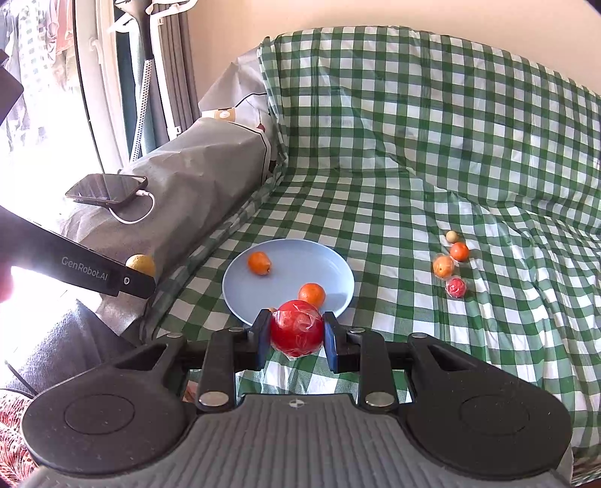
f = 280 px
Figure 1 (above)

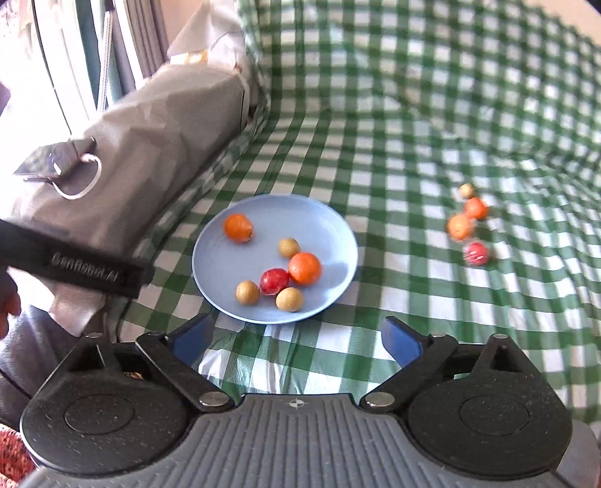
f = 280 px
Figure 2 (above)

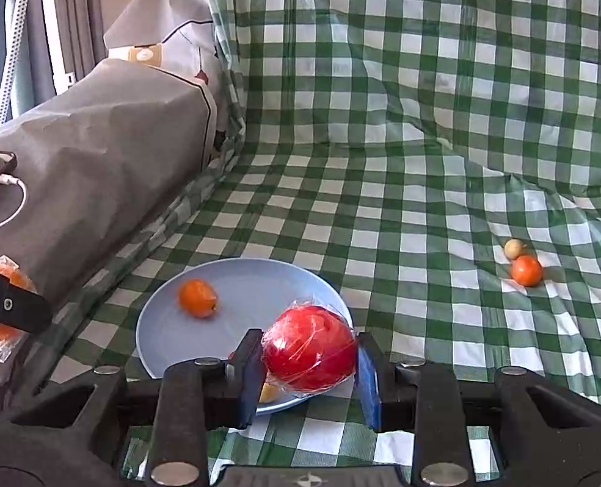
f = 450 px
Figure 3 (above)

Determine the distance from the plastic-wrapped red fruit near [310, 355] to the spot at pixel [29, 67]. About 96.1 cm.
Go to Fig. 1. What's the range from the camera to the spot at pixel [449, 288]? About 40.1 cm.
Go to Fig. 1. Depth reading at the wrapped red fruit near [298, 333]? About 12.0 cm.
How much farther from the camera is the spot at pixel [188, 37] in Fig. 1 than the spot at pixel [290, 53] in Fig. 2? 24.7 cm.
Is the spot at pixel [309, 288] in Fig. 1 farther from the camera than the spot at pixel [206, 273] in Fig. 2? Yes.
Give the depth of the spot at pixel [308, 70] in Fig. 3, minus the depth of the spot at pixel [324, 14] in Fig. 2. 26.3 cm.
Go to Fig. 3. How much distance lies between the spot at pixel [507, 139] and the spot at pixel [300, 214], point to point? About 36.0 cm.
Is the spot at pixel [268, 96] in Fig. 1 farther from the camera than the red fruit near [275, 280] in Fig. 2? Yes.
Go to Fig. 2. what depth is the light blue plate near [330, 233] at About 35.2 cm.
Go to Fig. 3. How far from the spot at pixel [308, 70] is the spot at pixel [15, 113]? About 62.5 cm.
